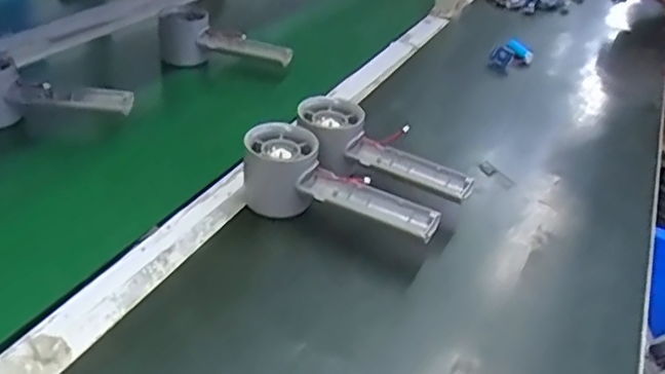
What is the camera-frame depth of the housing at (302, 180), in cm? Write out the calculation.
Edges: (244, 182), (440, 214)
Actual size across the line of sight ≈ 15.5 cm
Size in the image = √((440 − 244)² + (214 − 182)²) = 199 px
Focal length ≈ 630 px
Depth = focal length × actual size / size in the image = 630 × 15.5 / 199 = 49.1 cm
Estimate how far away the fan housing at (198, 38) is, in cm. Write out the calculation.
Edges: (159, 50), (292, 50)
Actual size across the line of sight ≈ 15.3 cm
Size in the image = 292 − 159 = 133 px
Depth = focal length × actual size / size in the image = 630 × 15.3 / 133 = 72.5 cm
